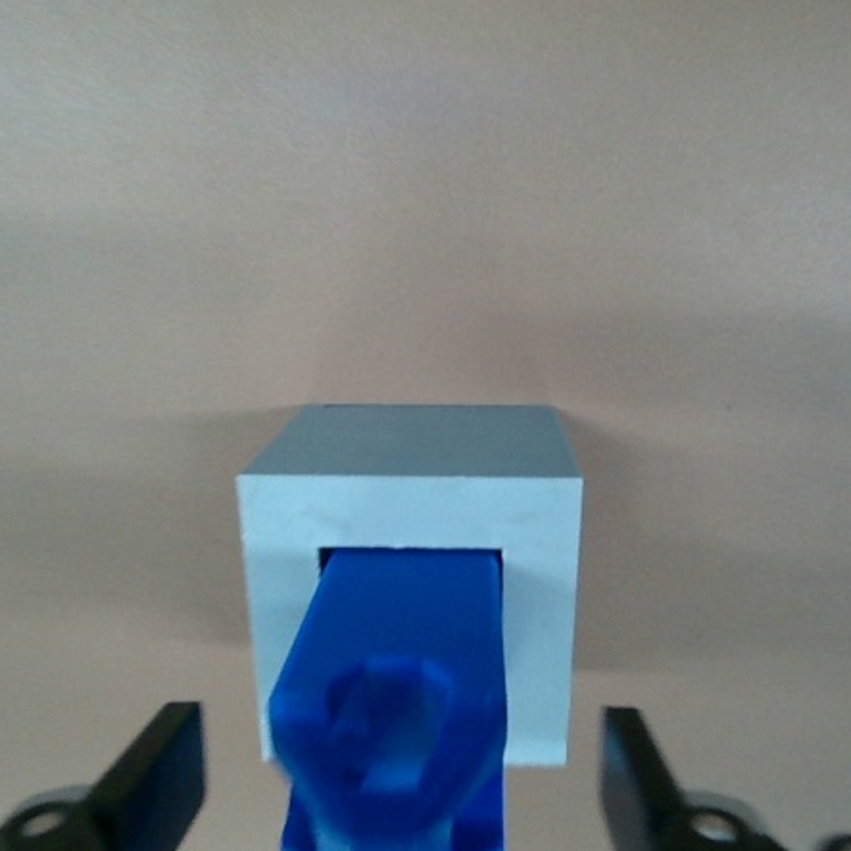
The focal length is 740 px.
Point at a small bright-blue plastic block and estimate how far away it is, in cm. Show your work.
Location: (387, 700)
Edge pixels: (269, 722), (506, 722)
Span in pixels = 506 - 269 = 237 px
True span: about 4.5 cm
Depth = focal length * true span / span in pixels = 740 * 4.5 / 237 = 14.1 cm
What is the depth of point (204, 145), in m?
0.24
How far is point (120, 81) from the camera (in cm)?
23.7
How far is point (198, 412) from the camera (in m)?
0.27
